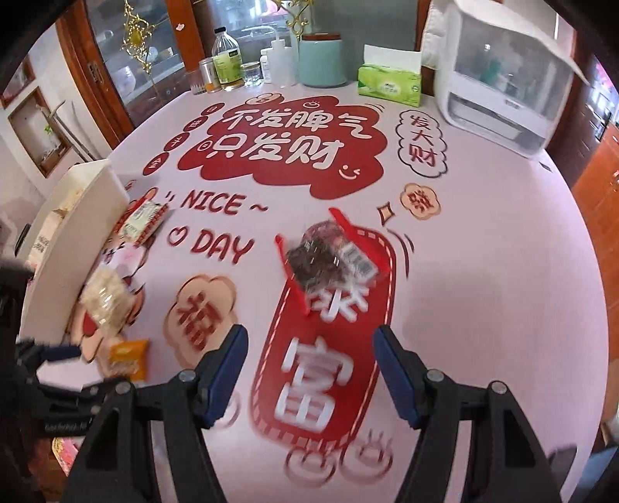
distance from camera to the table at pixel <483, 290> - 18.8 cm
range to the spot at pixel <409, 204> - 24.2 cm
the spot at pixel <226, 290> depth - 20.9 cm
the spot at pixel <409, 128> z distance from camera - 32.2 cm
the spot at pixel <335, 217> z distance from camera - 23.9 cm
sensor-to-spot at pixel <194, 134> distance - 36.7 cm
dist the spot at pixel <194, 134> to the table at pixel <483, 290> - 51.8 cm
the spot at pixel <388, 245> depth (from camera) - 21.9 cm
